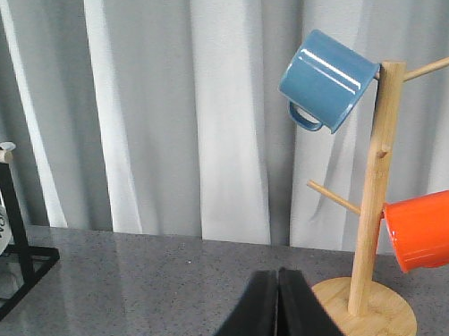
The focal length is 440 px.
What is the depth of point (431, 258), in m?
0.423
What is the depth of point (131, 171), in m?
0.619
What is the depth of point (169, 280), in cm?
56.3
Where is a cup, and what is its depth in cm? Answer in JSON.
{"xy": [326, 77], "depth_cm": 37.4}
